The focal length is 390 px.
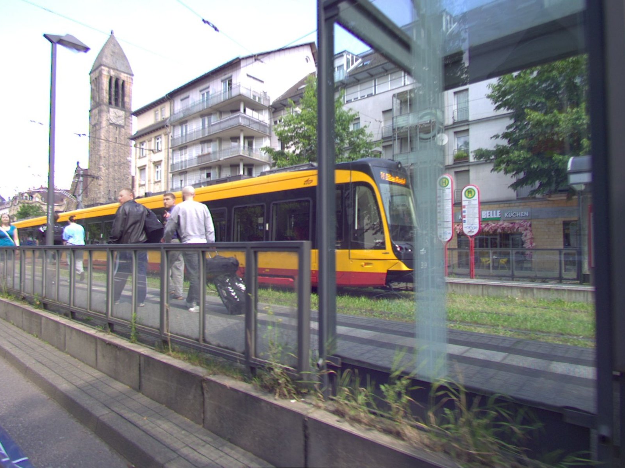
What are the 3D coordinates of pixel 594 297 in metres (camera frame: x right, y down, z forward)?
(6.02, 1.33, 8.59)

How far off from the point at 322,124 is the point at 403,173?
742 cm

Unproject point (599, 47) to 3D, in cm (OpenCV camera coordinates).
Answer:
(111, -71, 156)

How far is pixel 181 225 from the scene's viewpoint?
5.37 m

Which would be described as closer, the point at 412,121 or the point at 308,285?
the point at 412,121

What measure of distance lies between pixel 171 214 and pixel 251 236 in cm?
307

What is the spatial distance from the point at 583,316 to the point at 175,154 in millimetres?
43185

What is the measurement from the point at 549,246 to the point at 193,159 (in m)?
33.3

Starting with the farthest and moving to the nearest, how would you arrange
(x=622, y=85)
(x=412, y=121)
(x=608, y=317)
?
(x=608, y=317)
(x=412, y=121)
(x=622, y=85)

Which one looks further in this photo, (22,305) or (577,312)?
(577,312)

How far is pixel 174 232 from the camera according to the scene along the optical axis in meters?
5.36

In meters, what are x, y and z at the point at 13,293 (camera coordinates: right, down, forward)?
(-5.24, 1.00, 6.64)

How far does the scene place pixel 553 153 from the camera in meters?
20.0

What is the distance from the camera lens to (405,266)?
8548mm

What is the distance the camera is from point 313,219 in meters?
2.36

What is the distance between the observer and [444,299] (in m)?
9.41

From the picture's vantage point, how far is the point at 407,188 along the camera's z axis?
10498 millimetres

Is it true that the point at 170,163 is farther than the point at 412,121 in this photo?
Yes

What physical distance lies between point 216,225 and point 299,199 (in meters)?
4.88

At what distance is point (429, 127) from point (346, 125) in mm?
475

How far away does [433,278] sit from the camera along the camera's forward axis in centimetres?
1016

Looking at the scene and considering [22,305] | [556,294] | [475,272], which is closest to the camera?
[22,305]

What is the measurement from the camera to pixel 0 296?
23.6ft
